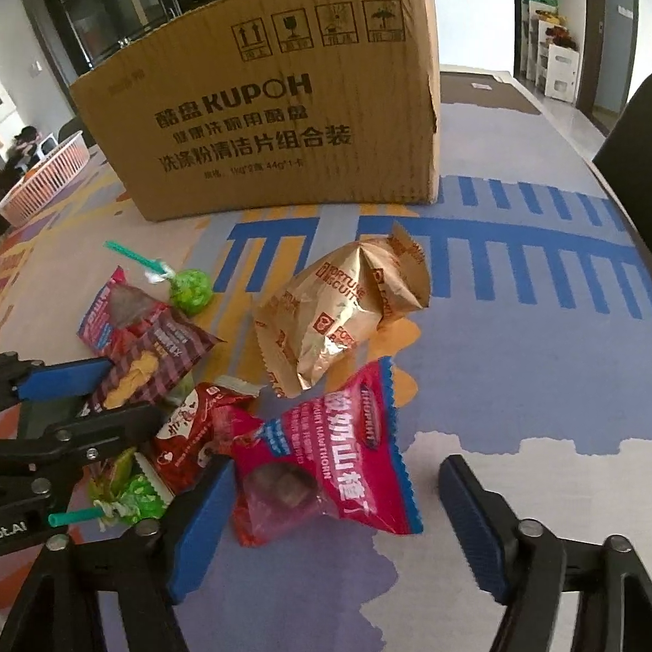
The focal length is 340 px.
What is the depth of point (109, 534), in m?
0.126
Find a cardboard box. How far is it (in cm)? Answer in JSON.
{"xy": [271, 94], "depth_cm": 13.4}
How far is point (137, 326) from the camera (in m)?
0.166
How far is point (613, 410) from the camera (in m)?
0.116
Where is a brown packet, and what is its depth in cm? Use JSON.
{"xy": [332, 306], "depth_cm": 12.1}
